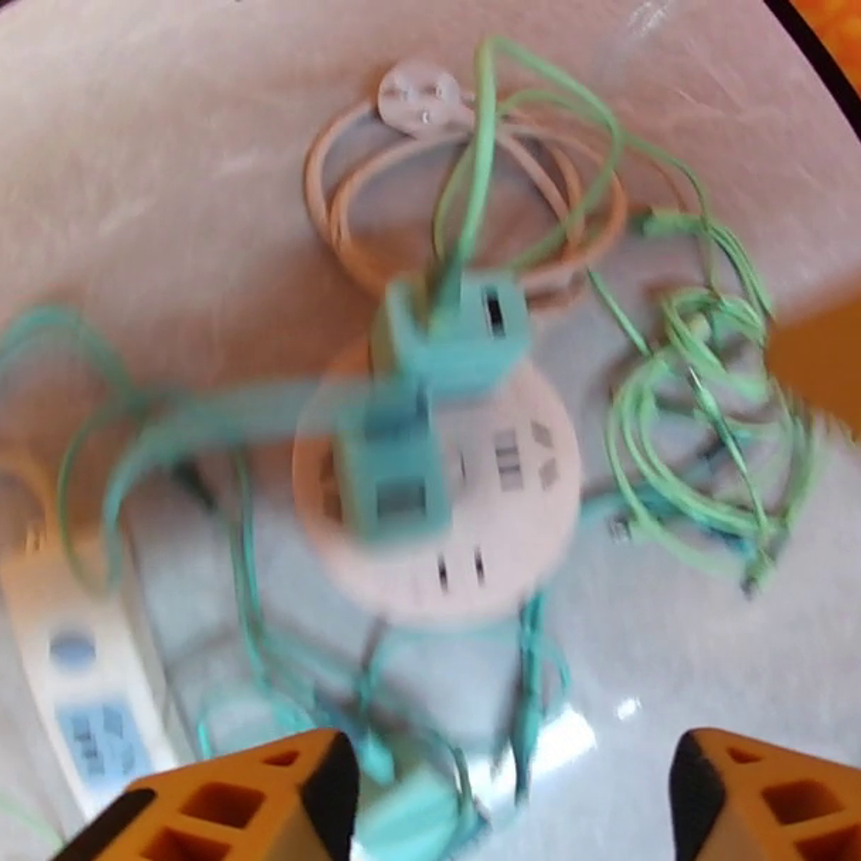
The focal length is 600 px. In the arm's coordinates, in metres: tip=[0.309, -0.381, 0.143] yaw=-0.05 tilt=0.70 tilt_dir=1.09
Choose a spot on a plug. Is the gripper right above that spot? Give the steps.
Plug: pixel (460, 351)
Where the gripper would land: (391, 635)
Offset right in the picture ≈ 0.005 m
Offset up in the picture ≈ 0.083 m
Picture right, in the arm's axes = (cos(yaw), sin(yaw)) = (cos(-0.05), sin(-0.05)) = (0.999, -0.050)
Picture up, in the arm's axes = (-sin(yaw), cos(yaw)) = (0.050, 0.999)
Move = offset right × picture right + offset up × picture up = 0.005 × (0.999, -0.050) + 0.083 × (0.050, 0.999) = (0.009, 0.083) m
New position = tip + move = (0.309, -0.381) + (0.009, 0.083) = (0.318, -0.298) m
Distance to move = √(0.009² + 0.083²) = 0.083 m
Lined up (within 0.02 m)? 0.083 ≥ 0.02, so no
